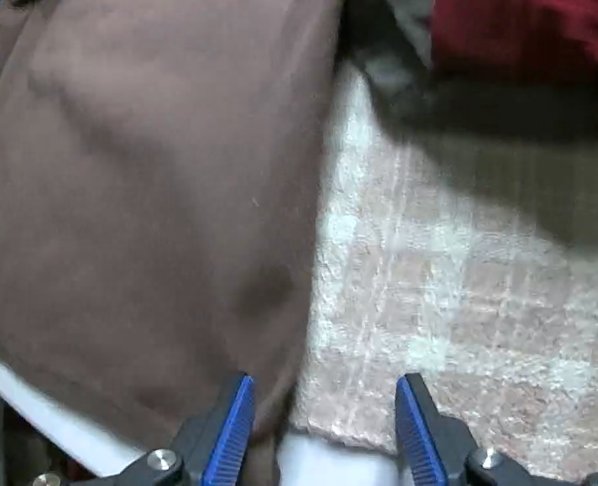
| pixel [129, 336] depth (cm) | 15.5 |
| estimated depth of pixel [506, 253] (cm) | 11.1 |
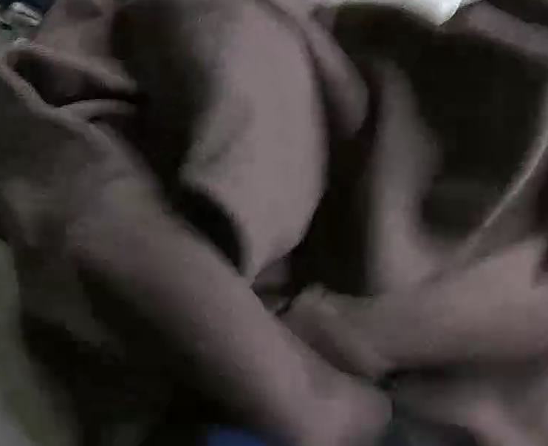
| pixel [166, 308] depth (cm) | 9.4 |
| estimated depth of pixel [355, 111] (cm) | 13.9 |
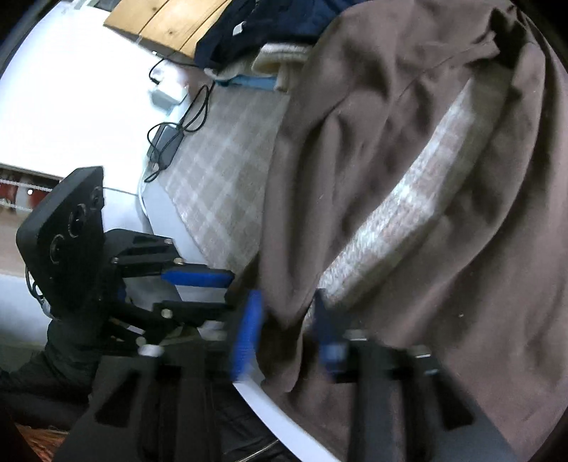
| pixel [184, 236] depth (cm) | 21.9 |
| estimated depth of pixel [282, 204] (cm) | 11.4 |
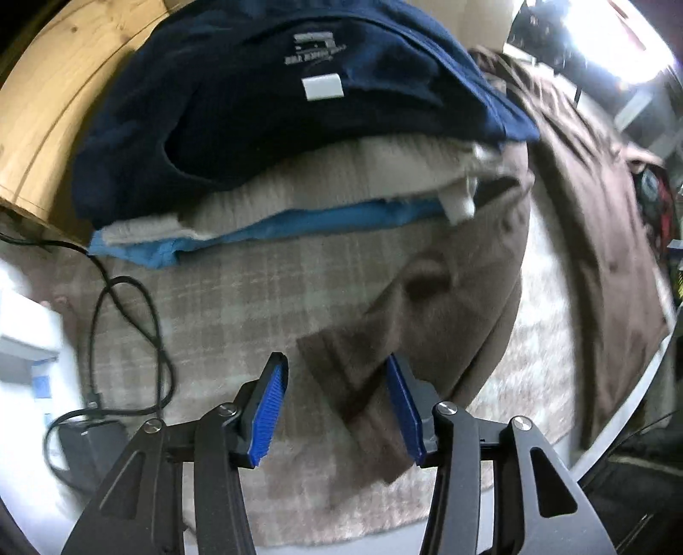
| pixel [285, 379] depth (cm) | 11.9 |
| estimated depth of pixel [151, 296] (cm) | 13.0 |
